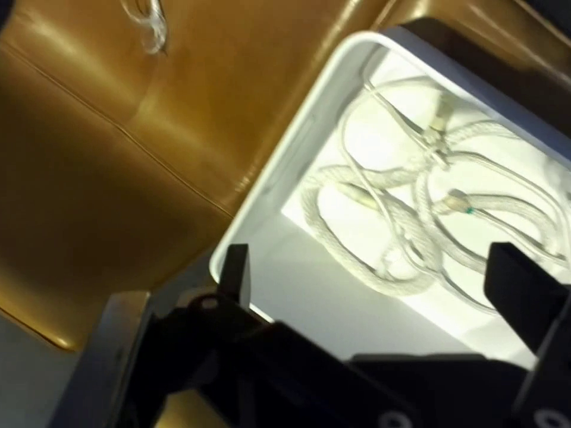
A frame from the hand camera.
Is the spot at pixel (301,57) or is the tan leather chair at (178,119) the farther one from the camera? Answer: The tan leather chair at (178,119)
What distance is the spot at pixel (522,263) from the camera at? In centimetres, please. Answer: 13.7 centimetres
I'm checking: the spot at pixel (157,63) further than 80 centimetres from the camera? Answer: Nope
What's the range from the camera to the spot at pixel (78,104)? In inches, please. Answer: 23.8 inches
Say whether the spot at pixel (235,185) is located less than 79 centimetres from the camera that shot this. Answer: Yep
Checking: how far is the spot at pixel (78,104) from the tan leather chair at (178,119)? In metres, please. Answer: 0.145 metres
